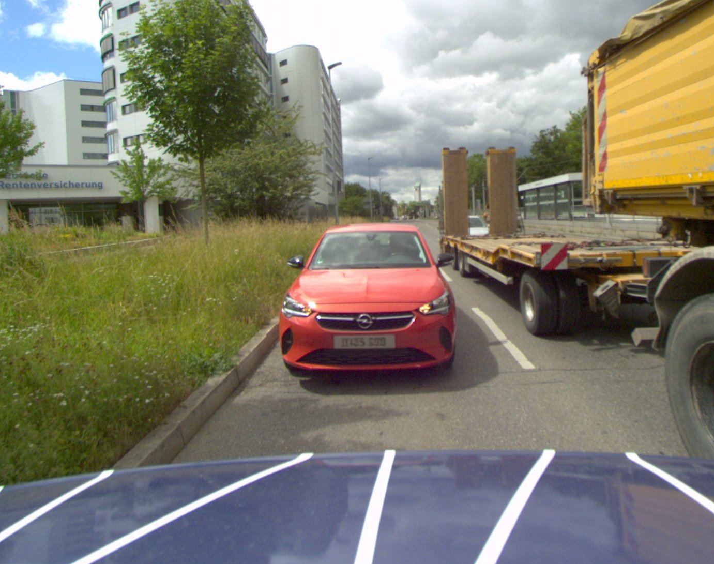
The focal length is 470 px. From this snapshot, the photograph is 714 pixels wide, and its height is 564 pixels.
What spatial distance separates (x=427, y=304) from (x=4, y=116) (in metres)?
17.7

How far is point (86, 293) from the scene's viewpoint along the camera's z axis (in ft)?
19.8

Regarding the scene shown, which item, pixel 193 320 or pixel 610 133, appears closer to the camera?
pixel 610 133

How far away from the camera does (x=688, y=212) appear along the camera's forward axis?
2389mm

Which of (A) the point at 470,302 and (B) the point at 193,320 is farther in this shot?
(A) the point at 470,302

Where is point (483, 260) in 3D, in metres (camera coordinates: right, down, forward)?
(2.18, -0.37, 7.84)

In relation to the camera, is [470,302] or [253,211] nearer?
[470,302]

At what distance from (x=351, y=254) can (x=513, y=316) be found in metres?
2.95

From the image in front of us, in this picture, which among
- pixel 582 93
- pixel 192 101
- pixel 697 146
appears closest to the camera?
pixel 697 146

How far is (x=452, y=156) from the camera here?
13.7 meters

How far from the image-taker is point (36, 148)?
57.3ft

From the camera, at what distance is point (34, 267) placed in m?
6.48

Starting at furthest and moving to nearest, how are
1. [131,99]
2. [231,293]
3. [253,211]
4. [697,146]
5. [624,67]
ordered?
[253,211] → [131,99] → [231,293] → [624,67] → [697,146]

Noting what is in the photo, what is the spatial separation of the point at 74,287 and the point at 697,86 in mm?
6929

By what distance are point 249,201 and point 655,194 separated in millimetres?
18087

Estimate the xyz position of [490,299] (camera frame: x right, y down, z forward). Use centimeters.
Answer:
(261, 31, 895)

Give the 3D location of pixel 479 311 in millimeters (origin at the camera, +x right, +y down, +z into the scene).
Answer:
(2097, 469, 7910)

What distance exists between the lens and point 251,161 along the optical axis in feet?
61.1

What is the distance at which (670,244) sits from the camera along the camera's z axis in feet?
8.63

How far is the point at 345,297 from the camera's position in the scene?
4.55 meters

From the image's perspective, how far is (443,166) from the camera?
13.8 metres

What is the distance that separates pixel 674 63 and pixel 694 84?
0.25 m

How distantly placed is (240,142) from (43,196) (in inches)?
1235
